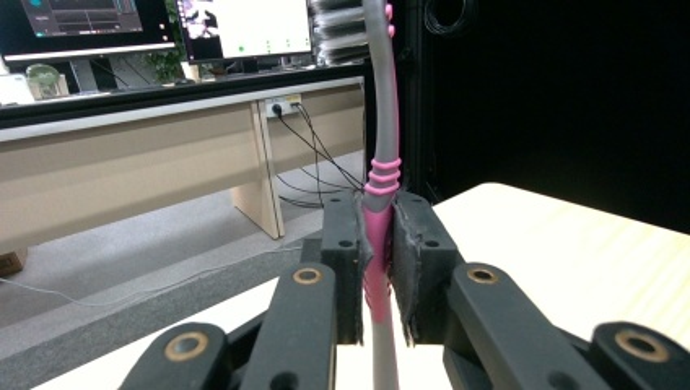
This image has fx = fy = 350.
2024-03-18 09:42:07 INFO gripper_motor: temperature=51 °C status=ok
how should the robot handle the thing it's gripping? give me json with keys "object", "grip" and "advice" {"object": "toothbrush", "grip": "gentle but firm, on the handle", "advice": "keep the jaws off the bristles and move slowly so it doesn't twist or slip"}
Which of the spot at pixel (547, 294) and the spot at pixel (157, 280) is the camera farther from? spot at pixel (157, 280)
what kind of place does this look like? it looks like an office or lab with desks and computer monitors.
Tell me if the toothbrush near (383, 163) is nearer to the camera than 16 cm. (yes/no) Yes.
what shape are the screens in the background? flat and rectangular
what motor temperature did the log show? 51 °C
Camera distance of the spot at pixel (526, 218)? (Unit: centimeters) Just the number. 45.8
